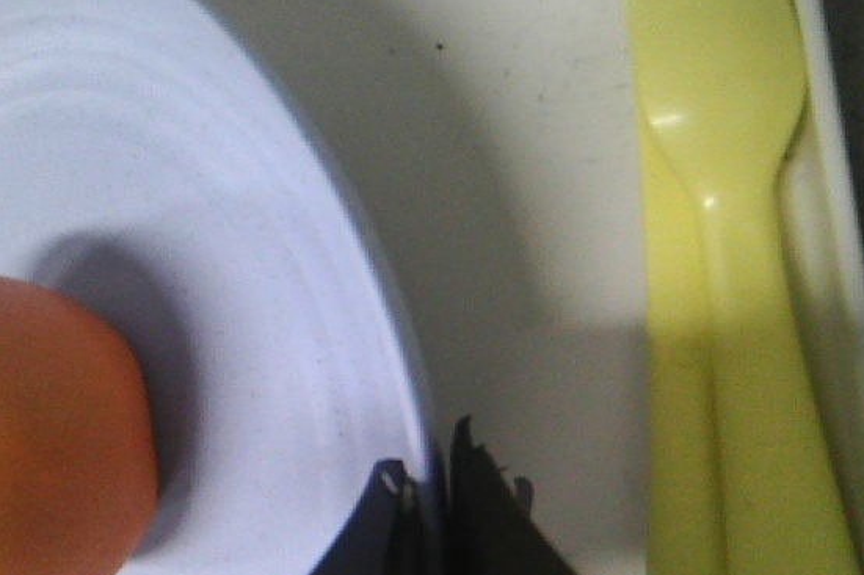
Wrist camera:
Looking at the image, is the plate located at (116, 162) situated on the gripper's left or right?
left
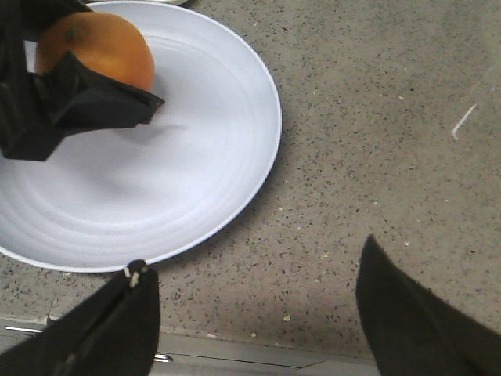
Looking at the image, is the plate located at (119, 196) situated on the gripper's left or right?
left
